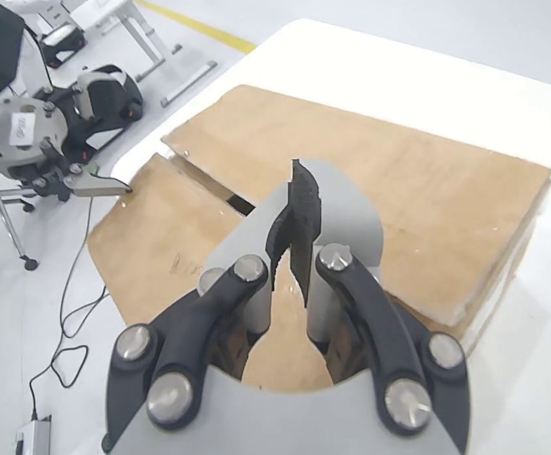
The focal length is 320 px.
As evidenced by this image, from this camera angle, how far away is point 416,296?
0.527 ft

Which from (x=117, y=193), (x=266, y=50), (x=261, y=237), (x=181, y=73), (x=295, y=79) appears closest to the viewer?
(x=261, y=237)

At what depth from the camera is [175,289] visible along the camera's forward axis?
0.801 ft

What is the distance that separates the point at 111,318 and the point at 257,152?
1.36 m

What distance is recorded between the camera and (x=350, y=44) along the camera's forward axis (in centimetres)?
56.7

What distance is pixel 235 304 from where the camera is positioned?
0.08 metres

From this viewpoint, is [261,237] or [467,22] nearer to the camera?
[261,237]

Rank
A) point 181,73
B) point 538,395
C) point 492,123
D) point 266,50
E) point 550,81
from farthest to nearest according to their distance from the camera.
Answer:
1. point 181,73
2. point 550,81
3. point 266,50
4. point 492,123
5. point 538,395

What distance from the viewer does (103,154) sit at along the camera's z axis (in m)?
2.12

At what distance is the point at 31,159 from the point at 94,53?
398.1 centimetres

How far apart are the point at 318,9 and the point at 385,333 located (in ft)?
7.74

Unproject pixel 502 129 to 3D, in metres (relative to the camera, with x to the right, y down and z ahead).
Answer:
(0.276, -0.116, 0.350)

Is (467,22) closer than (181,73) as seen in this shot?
Yes

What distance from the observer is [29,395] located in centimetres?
137.3

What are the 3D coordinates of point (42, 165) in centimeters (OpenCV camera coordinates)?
(-21.2, -5.5, 29.0)

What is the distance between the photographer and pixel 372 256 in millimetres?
97

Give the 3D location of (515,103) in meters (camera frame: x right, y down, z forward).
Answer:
(0.304, -0.154, 0.356)

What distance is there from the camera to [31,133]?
0.29 metres

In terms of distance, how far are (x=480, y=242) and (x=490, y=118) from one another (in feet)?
0.98

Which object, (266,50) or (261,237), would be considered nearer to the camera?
(261,237)

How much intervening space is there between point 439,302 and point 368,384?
11.0 centimetres

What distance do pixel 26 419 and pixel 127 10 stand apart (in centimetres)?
204.0

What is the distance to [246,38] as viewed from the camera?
2.11 m
